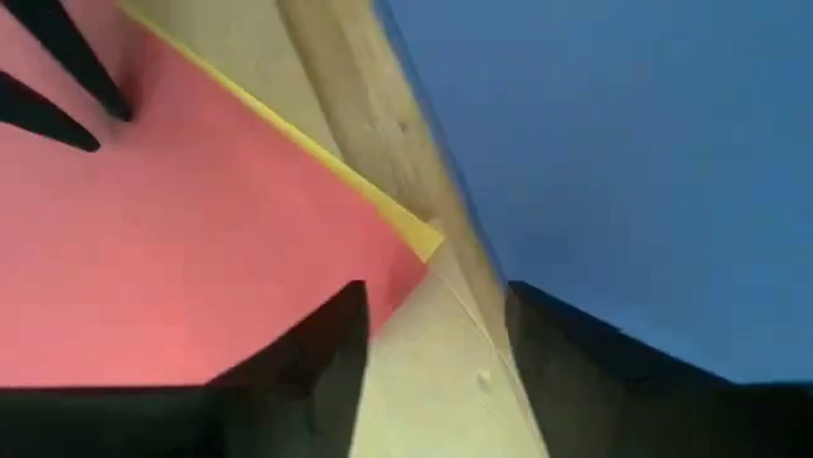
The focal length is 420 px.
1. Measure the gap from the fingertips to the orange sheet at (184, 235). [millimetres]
92mm
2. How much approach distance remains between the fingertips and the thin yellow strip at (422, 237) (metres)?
0.020m
